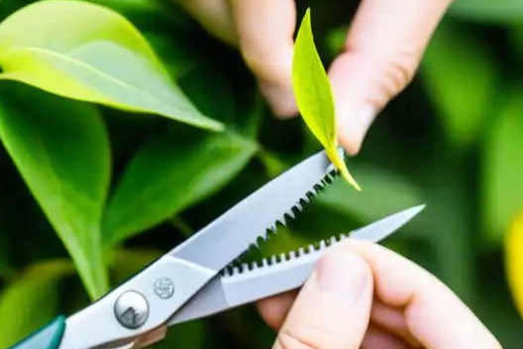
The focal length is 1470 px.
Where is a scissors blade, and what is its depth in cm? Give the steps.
Position in the image: (275, 272)
Endpoints: (168, 320), (424, 207)
Apparent span = √((424 − 168)² + (320 − 207)²) = 280 px
Real span ≈ 8.6 cm
Distance from the camera = focal length × real span ÷ apparent span = 1470 × 8.6 ÷ 280 = 45.1 cm
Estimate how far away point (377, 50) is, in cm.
45.9
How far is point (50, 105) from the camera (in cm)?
45.5
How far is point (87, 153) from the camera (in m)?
0.455
